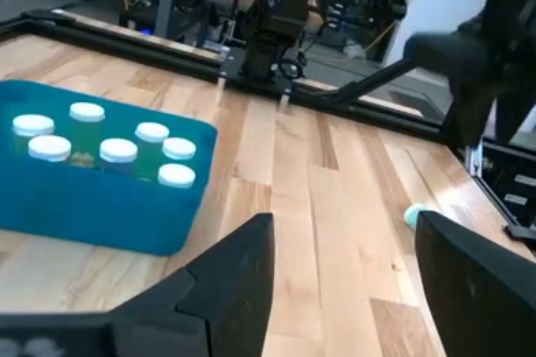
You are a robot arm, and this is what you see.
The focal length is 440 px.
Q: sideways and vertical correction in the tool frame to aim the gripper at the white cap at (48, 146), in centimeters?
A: Left 19.8 centimetres / down 4.6 centimetres
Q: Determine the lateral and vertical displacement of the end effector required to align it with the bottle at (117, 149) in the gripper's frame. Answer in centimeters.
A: Left 15.8 centimetres / down 5.5 centimetres
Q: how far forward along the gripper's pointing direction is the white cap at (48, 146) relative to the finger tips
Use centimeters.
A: 20.0 centimetres
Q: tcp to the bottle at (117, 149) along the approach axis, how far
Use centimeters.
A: 22.1 centimetres
